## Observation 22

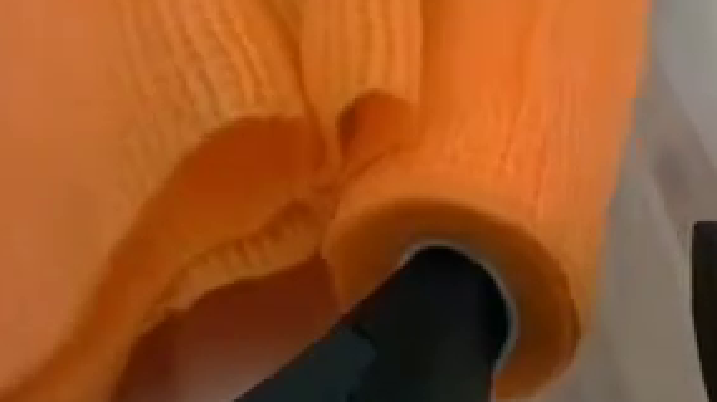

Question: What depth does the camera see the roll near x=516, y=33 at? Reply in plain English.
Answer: I'd say 104 mm.

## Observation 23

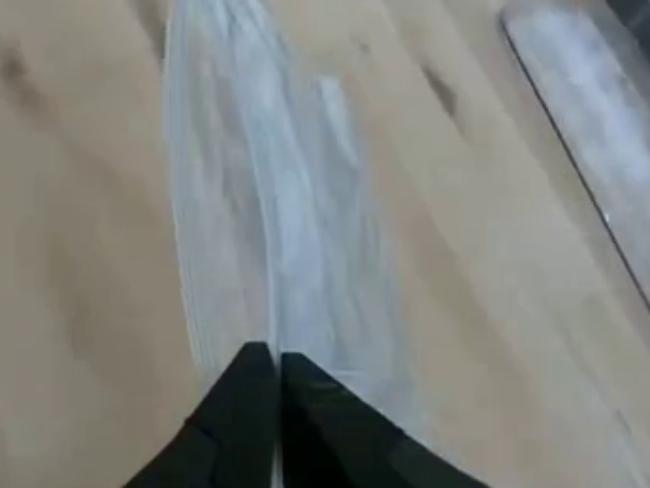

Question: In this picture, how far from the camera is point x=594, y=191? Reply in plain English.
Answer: Approximately 329 mm.

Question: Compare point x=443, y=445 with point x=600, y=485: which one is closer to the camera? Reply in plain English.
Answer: It's point x=443, y=445.

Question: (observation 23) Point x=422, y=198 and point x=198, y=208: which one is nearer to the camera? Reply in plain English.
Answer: It looks like point x=198, y=208 is nearer.

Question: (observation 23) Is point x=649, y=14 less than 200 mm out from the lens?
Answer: No

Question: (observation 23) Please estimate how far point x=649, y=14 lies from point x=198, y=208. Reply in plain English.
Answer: Straight line: 375 mm.

